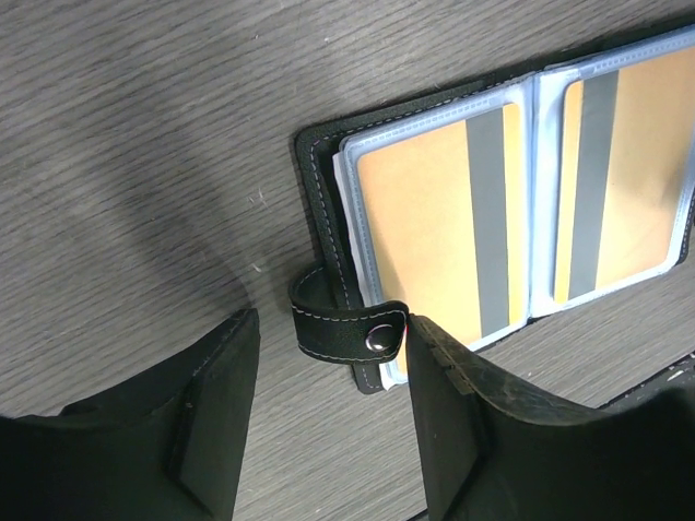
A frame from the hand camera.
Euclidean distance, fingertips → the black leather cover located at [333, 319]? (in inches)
0.5 inches
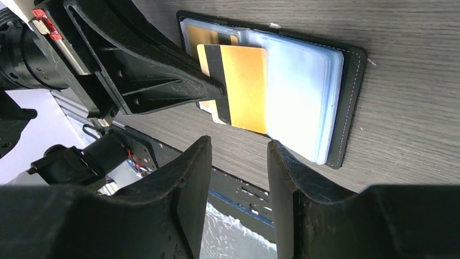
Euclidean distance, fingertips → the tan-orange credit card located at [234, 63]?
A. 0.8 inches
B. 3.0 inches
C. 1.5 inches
B
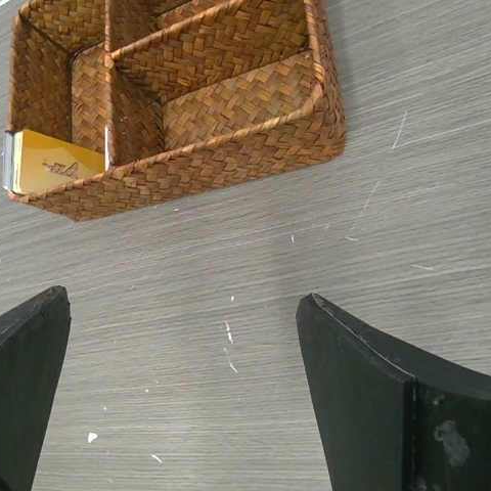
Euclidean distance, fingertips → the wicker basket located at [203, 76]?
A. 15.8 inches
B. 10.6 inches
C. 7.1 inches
B
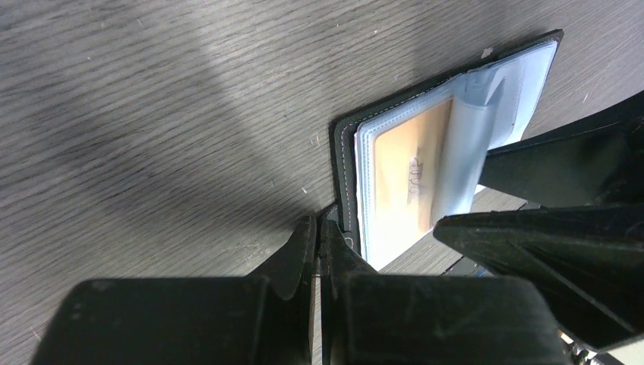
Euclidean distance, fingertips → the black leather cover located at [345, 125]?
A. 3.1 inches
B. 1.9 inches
B
